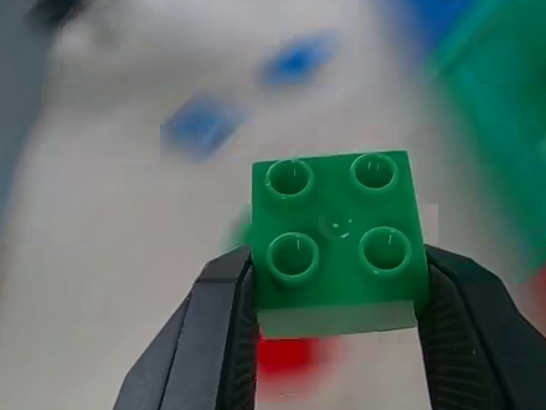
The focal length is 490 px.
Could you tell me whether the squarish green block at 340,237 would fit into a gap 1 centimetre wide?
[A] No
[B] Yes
[A] No
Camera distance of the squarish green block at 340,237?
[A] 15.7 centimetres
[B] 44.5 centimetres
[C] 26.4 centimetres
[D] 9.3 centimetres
[D] 9.3 centimetres
